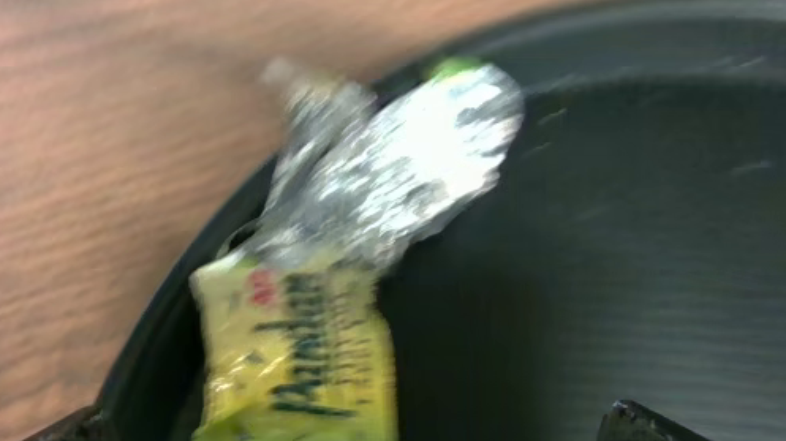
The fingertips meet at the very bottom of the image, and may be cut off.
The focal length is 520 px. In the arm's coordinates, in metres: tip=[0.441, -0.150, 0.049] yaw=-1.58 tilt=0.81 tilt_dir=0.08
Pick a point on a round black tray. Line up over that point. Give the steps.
Round black tray: at (642, 278)
Where the gripper would land: (367, 433)
Error right in the image ≈ 0.081 m
Error up in the image ≈ 0.043 m
Image right, in the arm's axes = (cos(yaw), sin(yaw)) = (cos(-1.58), sin(-1.58)) = (-0.009, -1.000)
Image up, in the arm's axes = (-sin(yaw), cos(yaw)) = (1.000, -0.009)
Move = error right × image right + error up × image up = 0.081 × (-0.009, -1.000) + 0.043 × (1.000, -0.009) = (0.042, -0.081) m
New position = tip + move = (0.441, -0.150) + (0.042, -0.081) = (0.483, -0.231) m
Distance to move = √(0.042² + (-0.081)²) = 0.091 m
Already lined up (within 0.02 m)? 0.091 ≥ 0.02, so no
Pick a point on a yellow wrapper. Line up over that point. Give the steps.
Yellow wrapper: at (298, 335)
Where the gripper would land: (367, 433)
Error right in the image ≈ -0.017 m
Error up in the image ≈ 0.023 m
Image right, in the arm's axes = (cos(yaw), sin(yaw)) = (cos(-1.58), sin(-1.58)) = (-0.009, -1.000)
Image up, in the arm's axes = (-sin(yaw), cos(yaw)) = (1.000, -0.009)
Move = error right × image right + error up × image up = -0.017 × (-0.009, -1.000) + 0.023 × (1.000, -0.009) = (0.023, 0.017) m
New position = tip + move = (0.441, -0.150) + (0.023, 0.017) = (0.464, -0.133) m
Distance to move = √(0.023² + 0.017²) = 0.029 m
Already lined up (within 0.02 m)? 0.029 ≥ 0.02, so no
